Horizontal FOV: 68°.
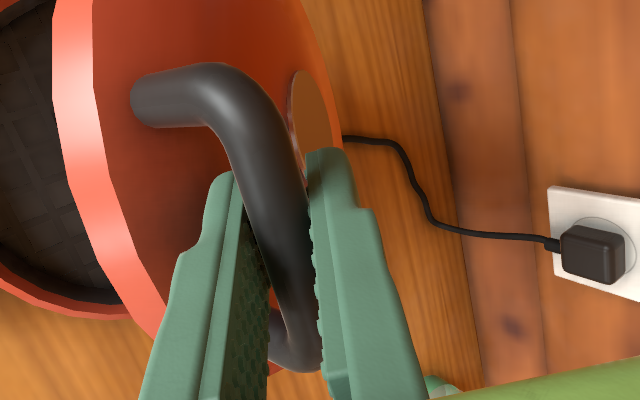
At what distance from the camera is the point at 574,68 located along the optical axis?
338 millimetres

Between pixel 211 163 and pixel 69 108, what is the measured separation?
0.123ft

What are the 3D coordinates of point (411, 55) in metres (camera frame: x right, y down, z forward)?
(0.081, -0.128, 0.423)

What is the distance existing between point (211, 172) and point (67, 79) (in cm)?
4.2

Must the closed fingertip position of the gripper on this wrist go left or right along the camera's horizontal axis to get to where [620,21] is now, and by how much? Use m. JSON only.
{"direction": "right", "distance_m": 0.201}

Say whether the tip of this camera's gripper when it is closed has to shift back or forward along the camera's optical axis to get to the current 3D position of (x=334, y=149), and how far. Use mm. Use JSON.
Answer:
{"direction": "back", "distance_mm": 24}

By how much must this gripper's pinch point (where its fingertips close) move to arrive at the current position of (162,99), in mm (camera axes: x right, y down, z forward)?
(-25, -12, -38)

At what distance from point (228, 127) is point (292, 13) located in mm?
140

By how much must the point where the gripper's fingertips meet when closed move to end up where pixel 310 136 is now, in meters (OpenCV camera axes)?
(0.006, -0.015, 0.049)

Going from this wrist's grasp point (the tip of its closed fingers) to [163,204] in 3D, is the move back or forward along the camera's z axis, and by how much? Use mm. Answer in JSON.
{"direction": "back", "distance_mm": 19}

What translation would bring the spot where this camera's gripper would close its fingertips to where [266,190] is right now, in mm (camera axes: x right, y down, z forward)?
(-1, 9, -47)

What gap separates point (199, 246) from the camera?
9.9cm

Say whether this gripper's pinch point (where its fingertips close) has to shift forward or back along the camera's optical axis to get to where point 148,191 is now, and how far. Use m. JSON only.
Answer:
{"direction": "back", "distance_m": 0.022}

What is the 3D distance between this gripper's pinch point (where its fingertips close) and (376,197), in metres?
0.290

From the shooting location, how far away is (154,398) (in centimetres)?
7.0

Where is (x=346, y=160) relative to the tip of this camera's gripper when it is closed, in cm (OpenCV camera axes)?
(1.7, 0.1, -2.7)

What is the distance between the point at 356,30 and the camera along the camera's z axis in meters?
0.386

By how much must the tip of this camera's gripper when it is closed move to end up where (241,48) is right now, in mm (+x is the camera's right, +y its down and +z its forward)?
(-16, -40, 12)

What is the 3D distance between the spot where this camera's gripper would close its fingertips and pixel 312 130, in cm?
5.7

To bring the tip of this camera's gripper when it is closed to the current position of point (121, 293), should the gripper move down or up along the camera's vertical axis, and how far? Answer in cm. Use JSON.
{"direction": "down", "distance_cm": 3.7}
